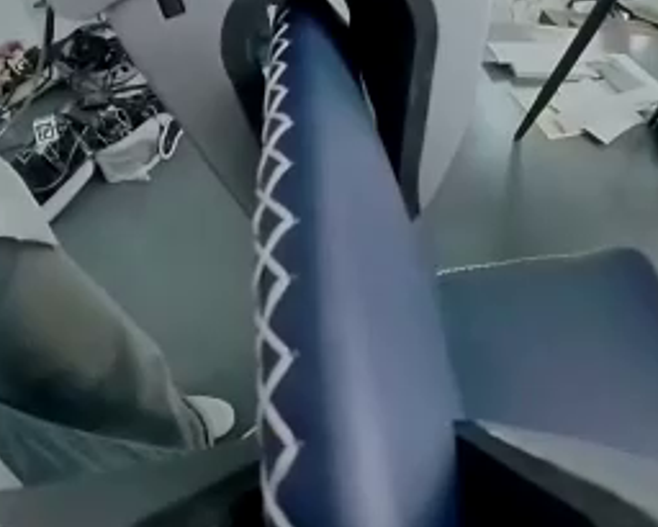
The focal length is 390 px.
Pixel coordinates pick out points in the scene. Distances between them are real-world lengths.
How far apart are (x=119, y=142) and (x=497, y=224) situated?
1186 mm

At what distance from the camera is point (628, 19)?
2.26m

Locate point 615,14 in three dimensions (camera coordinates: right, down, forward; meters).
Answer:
(2.328, -2.080, 2.287)

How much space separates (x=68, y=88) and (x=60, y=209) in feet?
2.49

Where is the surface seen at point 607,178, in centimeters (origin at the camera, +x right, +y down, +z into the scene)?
(96.2, -28.7, 110.9)

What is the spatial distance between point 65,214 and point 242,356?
77.8cm

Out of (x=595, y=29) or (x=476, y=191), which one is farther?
(x=476, y=191)

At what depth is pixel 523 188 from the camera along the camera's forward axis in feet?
3.67

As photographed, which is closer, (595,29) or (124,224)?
(595,29)

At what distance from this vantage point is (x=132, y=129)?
3.903 feet

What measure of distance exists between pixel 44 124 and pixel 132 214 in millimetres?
414

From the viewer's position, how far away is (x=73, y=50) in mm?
1453

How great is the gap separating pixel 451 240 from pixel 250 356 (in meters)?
0.62

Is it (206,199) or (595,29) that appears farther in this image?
(206,199)

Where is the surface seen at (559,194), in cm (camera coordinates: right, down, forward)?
(73.9, -21.9, 109.6)

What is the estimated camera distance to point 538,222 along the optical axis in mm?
1054

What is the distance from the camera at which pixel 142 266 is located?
1.08 metres

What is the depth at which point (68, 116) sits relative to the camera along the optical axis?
1150mm

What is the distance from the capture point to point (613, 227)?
3.332ft

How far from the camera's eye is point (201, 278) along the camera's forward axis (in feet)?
3.44

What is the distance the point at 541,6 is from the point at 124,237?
10.797ft
